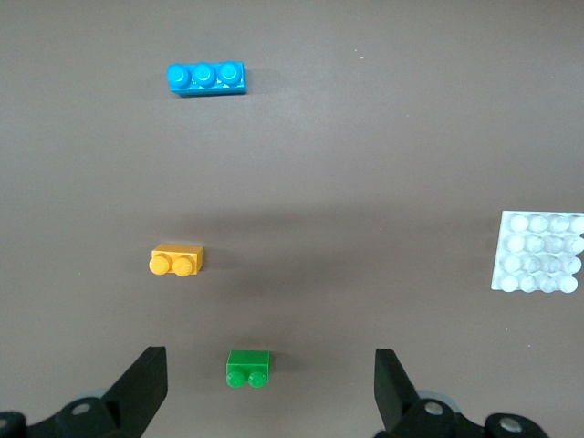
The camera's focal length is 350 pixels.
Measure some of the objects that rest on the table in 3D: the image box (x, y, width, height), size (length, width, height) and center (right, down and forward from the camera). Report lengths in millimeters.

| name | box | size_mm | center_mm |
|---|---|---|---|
| blue toy brick | [166, 61, 80, 36] | [95, 35, 50] | [-106, -178, 459] |
| yellow toy brick | [149, 244, 54, 32] | [67, 31, 56] | [-163, 56, 500] |
| green toy brick | [226, 350, 44, 38] | [61, 32, 51] | [-67, 227, 539] |

